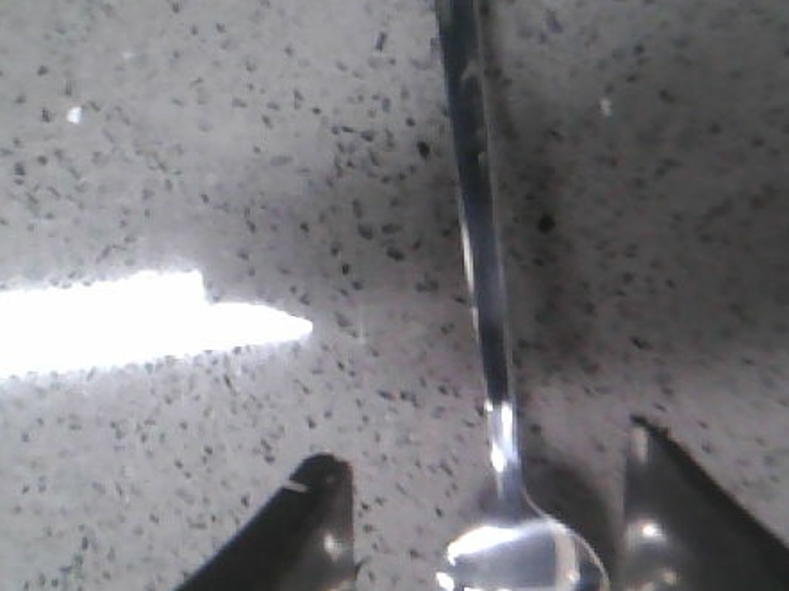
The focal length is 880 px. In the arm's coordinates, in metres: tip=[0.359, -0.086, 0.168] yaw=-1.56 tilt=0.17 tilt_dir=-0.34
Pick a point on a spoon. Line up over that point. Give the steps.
Spoon: at (522, 581)
Going straight down, the gripper lands at: (479, 377)
Error right in the image ≈ 0.008 m
Error up in the image ≈ -0.045 m
Image right, in the arm's axes = (cos(yaw), sin(yaw)) = (cos(-1.56), sin(-1.56)) = (0.011, -1.000)
Image up, in the arm's axes = (-sin(yaw), cos(yaw)) = (1.000, 0.011)
Move = error right * image right + error up * image up = 0.008 * (0.011, -1.000) + (-0.045) * (1.000, 0.011) = (-0.045, -0.008) m
New position = tip + move = (0.359, -0.086) + (-0.045, -0.008) = (0.314, -0.094) m
Distance to move = sqrt((-0.045)^2 + (-0.008)^2) = 0.046 m
Lined up before the move (within 0.02 m)? 0.046 >= 0.02, so no
